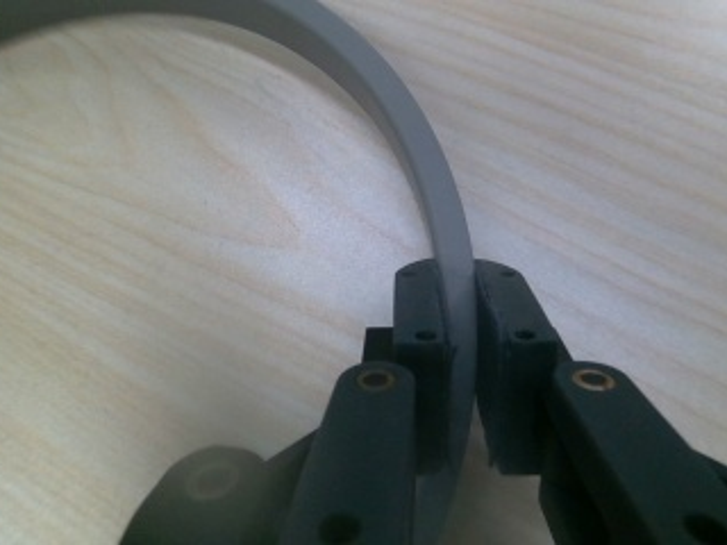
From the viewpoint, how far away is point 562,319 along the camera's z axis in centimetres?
11.5

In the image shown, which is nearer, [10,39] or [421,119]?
[421,119]

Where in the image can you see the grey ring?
[430,194]

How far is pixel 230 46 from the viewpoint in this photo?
0.151m

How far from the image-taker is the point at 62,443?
0.128 meters

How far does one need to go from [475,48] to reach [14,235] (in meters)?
0.139

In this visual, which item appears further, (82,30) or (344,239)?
(82,30)

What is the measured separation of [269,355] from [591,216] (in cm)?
8.8

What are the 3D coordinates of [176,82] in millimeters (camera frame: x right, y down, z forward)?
(-55, -56, 150)

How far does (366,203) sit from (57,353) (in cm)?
8.9

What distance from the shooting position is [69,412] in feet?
0.426

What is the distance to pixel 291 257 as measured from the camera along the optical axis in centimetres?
13.0

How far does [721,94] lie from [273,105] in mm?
122

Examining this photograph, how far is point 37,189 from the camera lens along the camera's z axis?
0.487ft

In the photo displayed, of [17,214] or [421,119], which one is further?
[17,214]

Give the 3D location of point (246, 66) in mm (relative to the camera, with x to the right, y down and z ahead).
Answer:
(-34, -60, 148)

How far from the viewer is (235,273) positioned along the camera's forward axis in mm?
132

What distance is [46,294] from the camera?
0.457 ft
